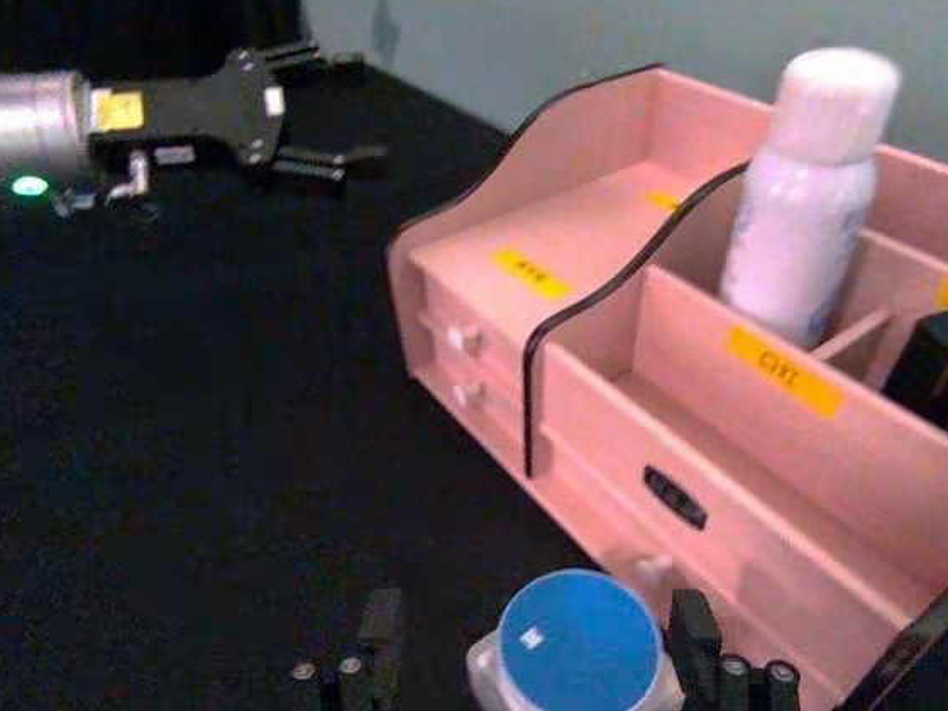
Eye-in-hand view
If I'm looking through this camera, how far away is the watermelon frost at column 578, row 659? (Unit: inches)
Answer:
8.4
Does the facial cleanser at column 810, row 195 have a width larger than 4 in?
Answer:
Nope
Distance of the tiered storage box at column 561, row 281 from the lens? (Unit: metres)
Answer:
0.320
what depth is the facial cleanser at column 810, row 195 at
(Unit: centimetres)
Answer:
22.6
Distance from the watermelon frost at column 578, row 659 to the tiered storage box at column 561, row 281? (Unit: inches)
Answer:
6.9
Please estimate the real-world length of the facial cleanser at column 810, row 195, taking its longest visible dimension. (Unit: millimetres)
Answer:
96
